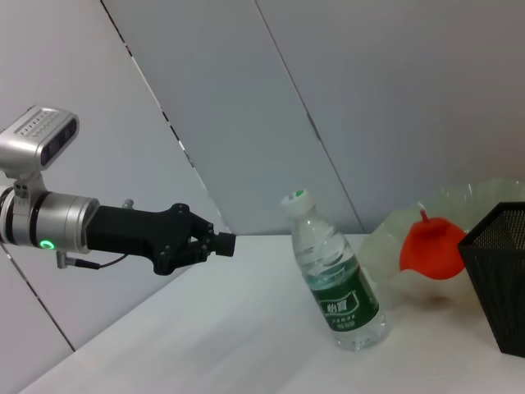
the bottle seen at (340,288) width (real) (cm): 6
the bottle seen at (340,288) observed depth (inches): 20
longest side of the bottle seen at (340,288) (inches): 7
